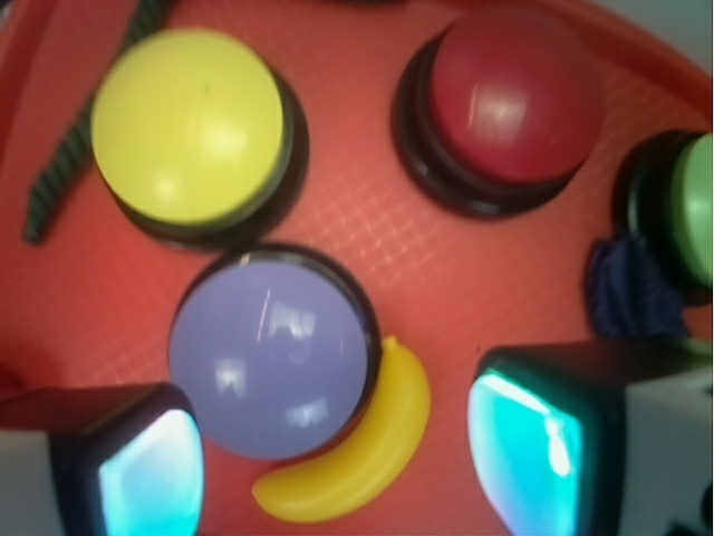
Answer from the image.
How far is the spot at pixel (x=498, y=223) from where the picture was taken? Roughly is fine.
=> Approximately 17 cm.
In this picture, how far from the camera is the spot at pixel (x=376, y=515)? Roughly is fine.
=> Approximately 16 cm.
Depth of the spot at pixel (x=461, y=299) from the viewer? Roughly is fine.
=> Approximately 17 cm.
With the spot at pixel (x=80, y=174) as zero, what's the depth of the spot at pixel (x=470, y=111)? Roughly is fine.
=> Approximately -3 cm.
